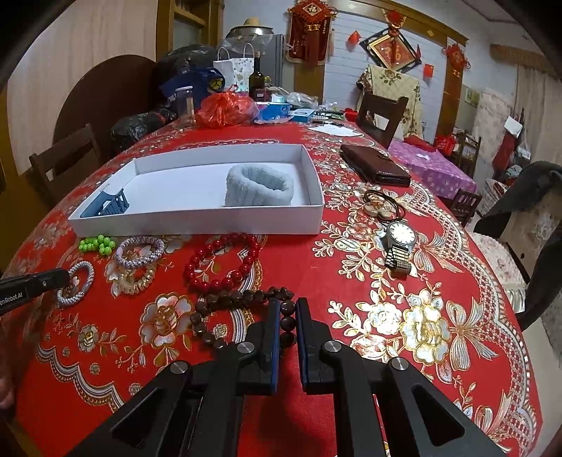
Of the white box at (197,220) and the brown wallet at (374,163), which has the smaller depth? The white box.
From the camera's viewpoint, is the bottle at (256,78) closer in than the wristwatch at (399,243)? No.
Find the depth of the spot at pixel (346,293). 0.163 m.
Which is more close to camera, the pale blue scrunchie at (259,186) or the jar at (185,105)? The pale blue scrunchie.
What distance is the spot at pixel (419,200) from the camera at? 0.287 m.
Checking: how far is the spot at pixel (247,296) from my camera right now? 0.152 m.
